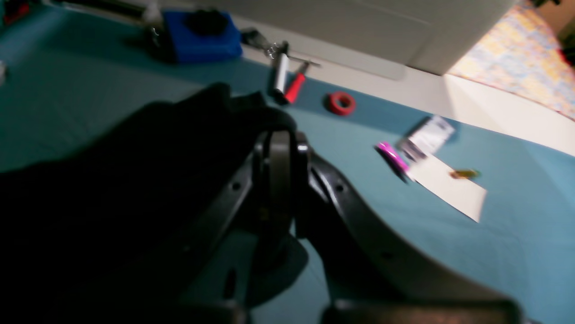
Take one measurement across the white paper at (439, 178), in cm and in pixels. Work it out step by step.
Physical size: about 14.8 cm
Edge pixels: (416, 163), (481, 206)
Size in pixels = sqrt((481 - 416)^2 + (206 - 163)^2) = 78 px
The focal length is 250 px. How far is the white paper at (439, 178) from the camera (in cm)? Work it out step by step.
Depth = focal length * physical size / size in pixels = 250 * 14.8 / 78 = 47.4 cm
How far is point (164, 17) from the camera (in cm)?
42.8
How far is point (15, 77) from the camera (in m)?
0.338
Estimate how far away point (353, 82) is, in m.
0.545
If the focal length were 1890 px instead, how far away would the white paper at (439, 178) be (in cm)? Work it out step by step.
Depth = focal length * physical size / size in pixels = 1890 * 14.8 / 78 = 358.6 cm
